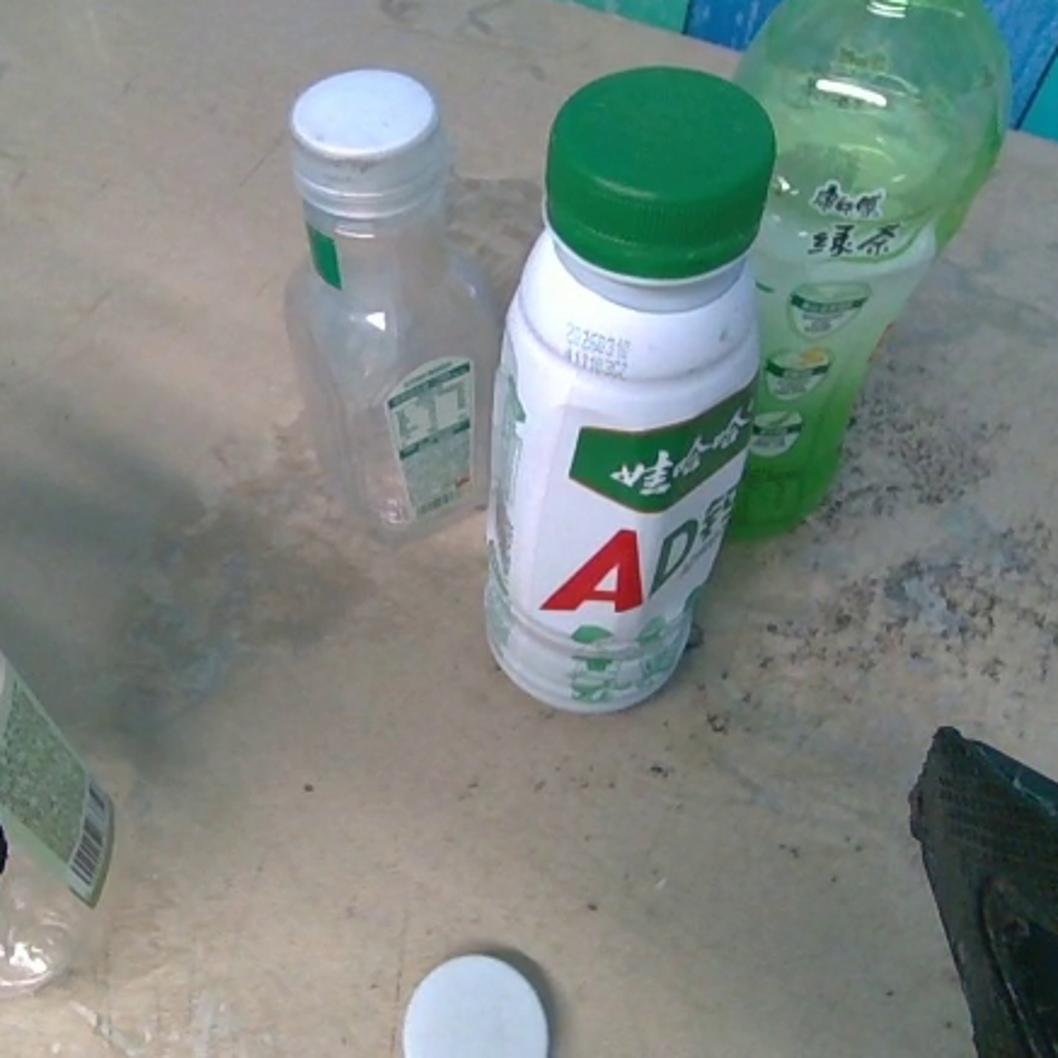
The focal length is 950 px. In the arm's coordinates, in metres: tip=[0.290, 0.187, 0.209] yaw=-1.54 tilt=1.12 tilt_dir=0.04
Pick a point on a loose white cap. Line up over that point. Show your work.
Loose white cap: at (478, 1018)
Where the gripper would land: (483, 1027)
Gap right in the picture ≈ -0.001 m
Gap up in the picture ≈ 0.002 m
Picture right, in the arm's axes = (cos(yaw), sin(yaw)) = (cos(-1.54), sin(-1.54)) = (0.031, -1.000)
Picture up, in the arm's axes = (-sin(yaw), cos(yaw)) = (1.000, 0.031)
Move = gap right × picture right + gap up × picture up = -0.001 × (0.031, -1.000) + 0.002 × (1.000, 0.031) = (0.002, 0.001) m
Target = tip + move = (0.290, 0.187) + (0.002, 0.001) = (0.292, 0.188) m
Length of the move = √(0.002² + 0.001²) = 0.002 m
Lined up to begin with (within 0.02 m)? 0.002 < 0.02, so yes
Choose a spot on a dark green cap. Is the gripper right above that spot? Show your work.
Dark green cap: at (659, 151)
Where the gripper would land: (483, 1027)
Gap right in the picture ≈ 0.035 m
Gap up in the picture ≈ 0.111 m
Picture right, in the arm's axes = (cos(yaw), sin(yaw)) = (cos(-1.54), sin(-1.54)) = (0.031, -1.000)
Picture up, in the arm's axes = (-sin(yaw), cos(yaw)) = (1.000, 0.031)
Move = gap right × picture right + gap up × picture up = 0.035 × (0.031, -1.000) + 0.111 × (1.000, 0.031) = (0.112, -0.032) m
Target = tip + move = (0.290, 0.187) + (0.112, -0.032) = (0.402, 0.155) m
Length of the move = √(0.112² + (-0.032)²) = 0.116 m
Lined up (within 0.02 m)? 0.116 ≥ 0.02, so no
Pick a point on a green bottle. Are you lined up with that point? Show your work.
Green bottle: at (853, 214)
Where the gripper would land: (483, 1027)
Gap right in the picture ≈ 0.092 m
Gap up in the picture ≈ 0.149 m
Picture right, in the arm's axes = (cos(yaw), sin(yaw)) = (cos(-1.54), sin(-1.54)) = (0.031, -1.000)
Picture up, in the arm's axes = (-sin(yaw), cos(yaw)) = (1.000, 0.031)
Move = gap right × picture right + gap up × picture up = 0.092 × (0.031, -1.000) + 0.149 × (1.000, 0.031) = (0.152, -0.087) m
Target = tip + move = (0.290, 0.187) + (0.152, -0.087) = (0.442, 0.100) m
Length of the move = √(0.152² + (-0.087)²) = 0.175 m
Lined up (within 0.02 m)? 0.175 ≥ 0.02, so no
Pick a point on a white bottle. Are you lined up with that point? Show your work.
White bottle: at (616, 526)
Where the gripper would land: (483, 1027)
Gap right in the picture ≈ 0.034 m
Gap up in the picture ≈ 0.089 m
Picture right, in the arm's axes = (cos(yaw), sin(yaw)) = (cos(-1.54), sin(-1.54)) = (0.031, -1.000)
Picture up, in the arm's axes = (-sin(yaw), cos(yaw)) = (1.000, 0.031)
Move = gap right × picture right + gap up × picture up = 0.034 × (0.031, -1.000) + 0.089 × (1.000, 0.031) = (0.090, -0.031) m
Target = tip + move = (0.290, 0.187) + (0.090, -0.031) = (0.380, 0.156) m
Length of the move = √(0.090² + (-0.031)²) = 0.095 m
Lined up (within 0.02 m)? 0.095 ≥ 0.02, so no
